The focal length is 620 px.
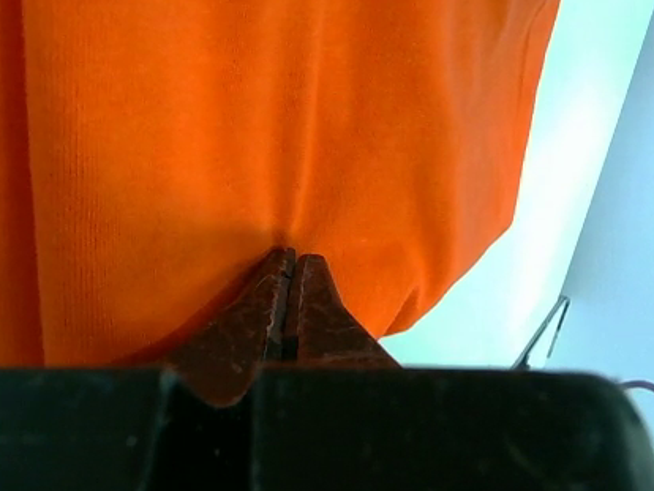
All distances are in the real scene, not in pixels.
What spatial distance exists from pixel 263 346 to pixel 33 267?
0.119ft

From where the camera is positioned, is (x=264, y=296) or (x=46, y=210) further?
(x=264, y=296)

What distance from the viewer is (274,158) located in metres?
0.13

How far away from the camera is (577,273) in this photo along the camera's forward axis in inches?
32.27

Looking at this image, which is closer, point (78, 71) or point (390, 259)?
point (78, 71)

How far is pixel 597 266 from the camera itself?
803mm

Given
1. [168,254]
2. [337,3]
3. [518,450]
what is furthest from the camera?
[337,3]

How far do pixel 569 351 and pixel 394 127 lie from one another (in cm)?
78.4

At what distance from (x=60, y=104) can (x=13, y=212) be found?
0.056ft

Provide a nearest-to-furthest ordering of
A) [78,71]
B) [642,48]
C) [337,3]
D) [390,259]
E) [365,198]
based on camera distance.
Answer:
[78,71]
[337,3]
[365,198]
[390,259]
[642,48]

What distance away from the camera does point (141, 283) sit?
0.348 feet

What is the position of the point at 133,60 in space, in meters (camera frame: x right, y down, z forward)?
(-0.029, -0.027, 0.089)

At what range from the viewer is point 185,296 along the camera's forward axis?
0.12 m

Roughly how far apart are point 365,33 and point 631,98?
26.83 inches

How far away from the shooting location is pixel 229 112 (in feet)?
0.37

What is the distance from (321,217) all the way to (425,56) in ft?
0.18

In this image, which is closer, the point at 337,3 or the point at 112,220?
the point at 112,220

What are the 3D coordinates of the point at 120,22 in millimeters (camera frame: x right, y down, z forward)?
(-29, -32, 85)

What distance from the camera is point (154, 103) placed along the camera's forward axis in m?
0.10

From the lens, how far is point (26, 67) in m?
0.08

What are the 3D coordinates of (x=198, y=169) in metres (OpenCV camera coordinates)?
(-0.023, -0.013, 0.108)

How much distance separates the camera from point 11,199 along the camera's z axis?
8.5 centimetres

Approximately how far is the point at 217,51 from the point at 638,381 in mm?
863
